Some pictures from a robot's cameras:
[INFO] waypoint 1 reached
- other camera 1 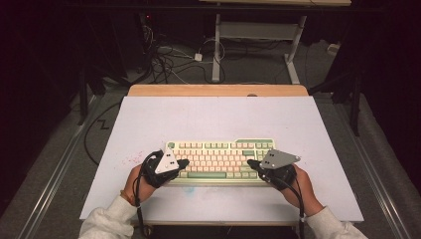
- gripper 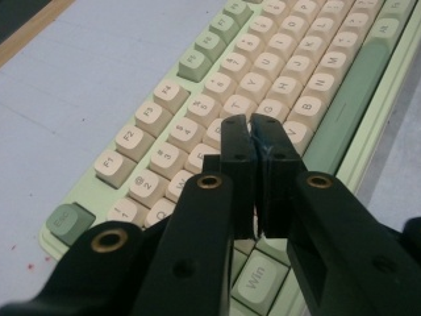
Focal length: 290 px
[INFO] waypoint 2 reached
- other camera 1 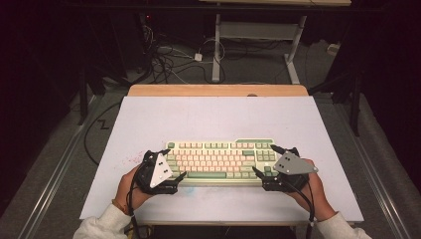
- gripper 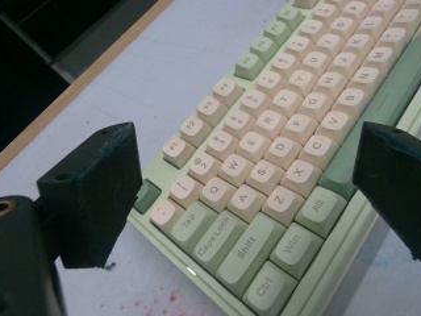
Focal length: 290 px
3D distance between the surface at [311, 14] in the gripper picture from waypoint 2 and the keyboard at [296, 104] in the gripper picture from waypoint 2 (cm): 9.6
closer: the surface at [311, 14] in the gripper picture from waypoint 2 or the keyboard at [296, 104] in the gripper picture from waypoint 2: keyboard at [296, 104] in the gripper picture from waypoint 2
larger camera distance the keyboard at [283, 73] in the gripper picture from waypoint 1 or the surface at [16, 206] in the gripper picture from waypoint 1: surface at [16, 206] in the gripper picture from waypoint 1
